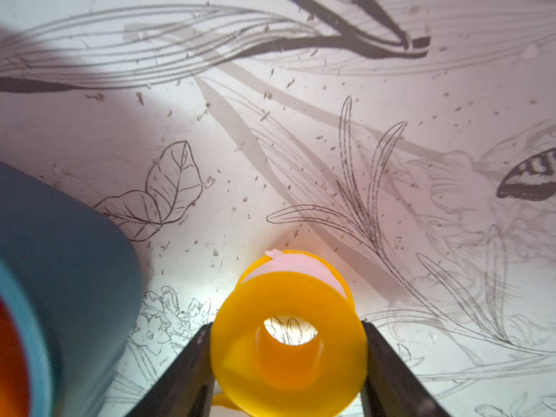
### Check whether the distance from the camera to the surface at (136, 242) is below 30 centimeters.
yes

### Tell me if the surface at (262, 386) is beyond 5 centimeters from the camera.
yes

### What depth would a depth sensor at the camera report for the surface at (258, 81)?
~11.8 centimeters

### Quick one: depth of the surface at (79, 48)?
~12.0 centimeters

